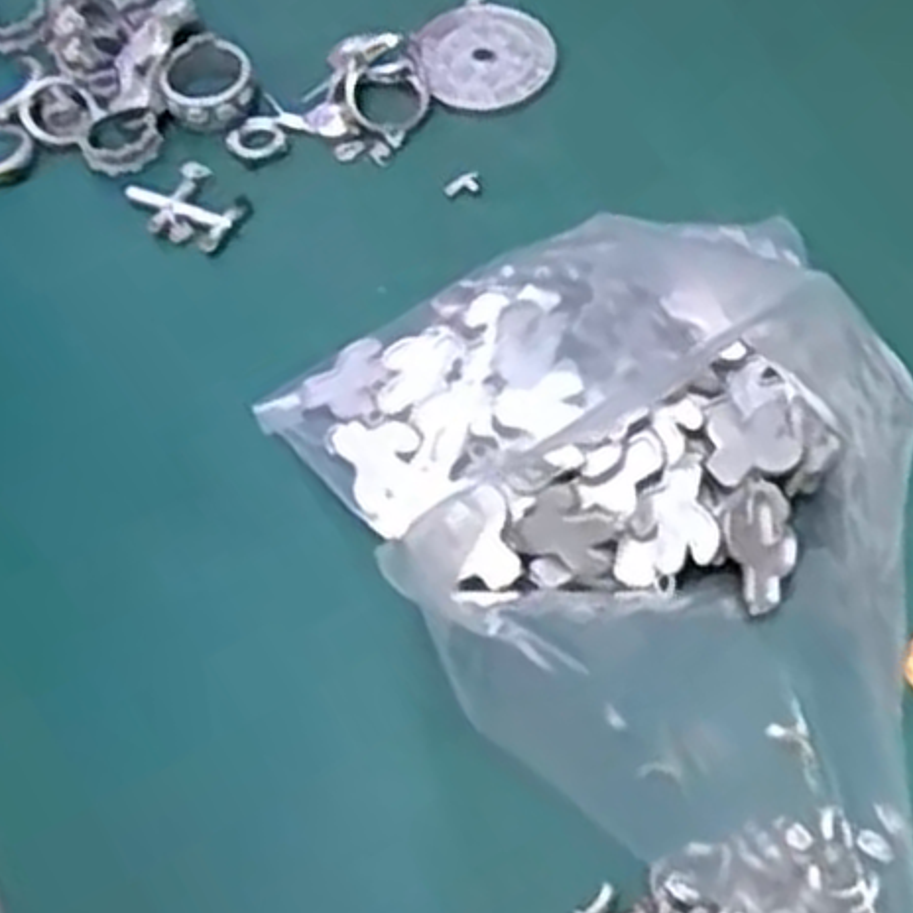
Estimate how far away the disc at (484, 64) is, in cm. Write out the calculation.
Edges: (411, 53), (558, 53)
True size ≈ 4.4 cm
Apparent size = 558 - 411 = 147 px
Focal length ≈ 1450 px
Distance from the camera = focal length · true size / apparent size = 1450 · 4.4 / 147 = 43.4 cm
